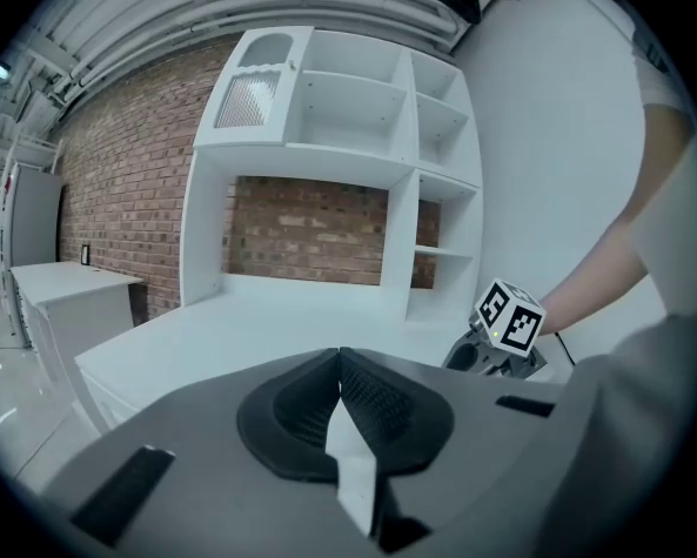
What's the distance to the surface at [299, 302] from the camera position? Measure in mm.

It's about 698 mm away.

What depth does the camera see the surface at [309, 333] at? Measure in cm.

About 45.4 cm.

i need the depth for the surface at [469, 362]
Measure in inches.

The camera is 10.8 in from the surface at [469, 362].

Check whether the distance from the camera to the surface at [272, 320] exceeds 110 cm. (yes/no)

No

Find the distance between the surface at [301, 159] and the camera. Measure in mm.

The depth is 495 mm.

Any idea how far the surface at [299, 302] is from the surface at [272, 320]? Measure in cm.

They're about 20.8 cm apart.

